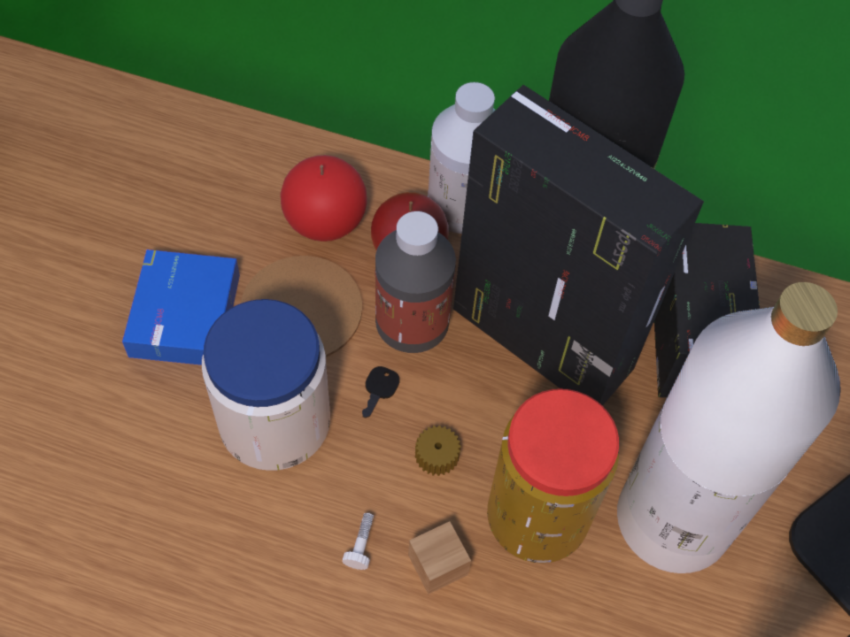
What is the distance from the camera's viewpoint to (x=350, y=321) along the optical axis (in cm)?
93.5

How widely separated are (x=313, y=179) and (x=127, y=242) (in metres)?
0.175

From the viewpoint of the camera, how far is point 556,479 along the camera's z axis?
72.1cm

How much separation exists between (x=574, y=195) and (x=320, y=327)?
28.7 centimetres

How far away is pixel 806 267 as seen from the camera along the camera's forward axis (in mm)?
2013

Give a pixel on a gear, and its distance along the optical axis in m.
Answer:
(437, 450), 0.865 m

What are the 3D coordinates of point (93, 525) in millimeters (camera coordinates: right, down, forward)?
(-245, 154, 844)

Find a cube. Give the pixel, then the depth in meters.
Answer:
(438, 557), 0.807 meters

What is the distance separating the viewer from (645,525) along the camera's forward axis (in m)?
0.806

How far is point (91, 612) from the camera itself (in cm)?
81.2

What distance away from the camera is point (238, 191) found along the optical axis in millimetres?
1002

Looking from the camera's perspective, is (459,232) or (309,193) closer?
(309,193)

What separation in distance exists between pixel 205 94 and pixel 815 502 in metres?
1.587

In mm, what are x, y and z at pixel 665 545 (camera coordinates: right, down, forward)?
(170, 160, 804)

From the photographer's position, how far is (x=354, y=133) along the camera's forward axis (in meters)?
2.130

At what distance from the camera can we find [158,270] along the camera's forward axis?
0.925 meters

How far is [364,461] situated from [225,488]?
0.351ft

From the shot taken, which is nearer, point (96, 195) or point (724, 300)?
point (724, 300)
